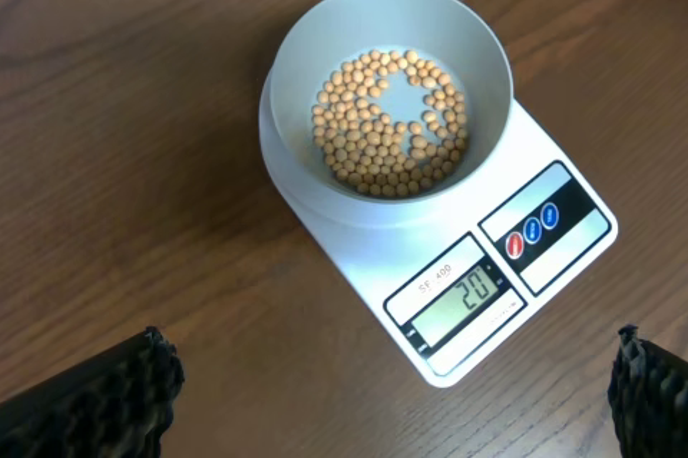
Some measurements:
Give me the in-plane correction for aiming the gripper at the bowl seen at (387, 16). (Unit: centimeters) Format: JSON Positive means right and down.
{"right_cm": -0.6, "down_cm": -5.1}

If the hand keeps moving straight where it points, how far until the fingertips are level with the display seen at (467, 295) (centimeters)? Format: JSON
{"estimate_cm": 14.8}

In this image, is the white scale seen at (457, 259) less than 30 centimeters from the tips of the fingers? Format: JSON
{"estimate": true}

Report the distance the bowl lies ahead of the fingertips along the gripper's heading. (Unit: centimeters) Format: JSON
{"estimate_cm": 20.7}

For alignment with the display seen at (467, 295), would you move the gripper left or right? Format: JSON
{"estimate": "right"}

